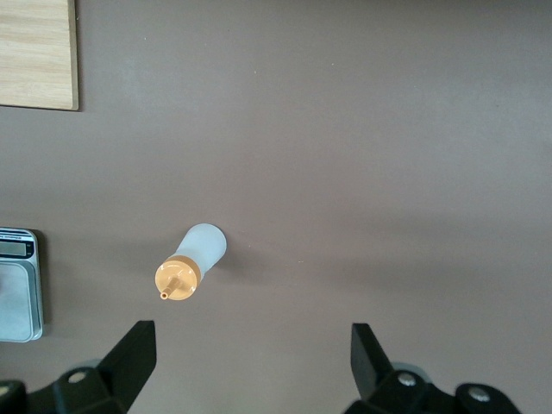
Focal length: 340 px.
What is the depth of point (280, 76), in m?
0.51
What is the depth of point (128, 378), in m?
0.12
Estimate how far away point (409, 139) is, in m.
0.52
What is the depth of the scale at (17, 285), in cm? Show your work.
Physical size ≈ 19.7 cm
Opposite edges: (21, 229), (21, 341)
Apparent size = 341 - 229 = 112 px
Distance from the camera = focal length * physical size / apparent size = 340 * 19.7 / 112 = 59.8 cm
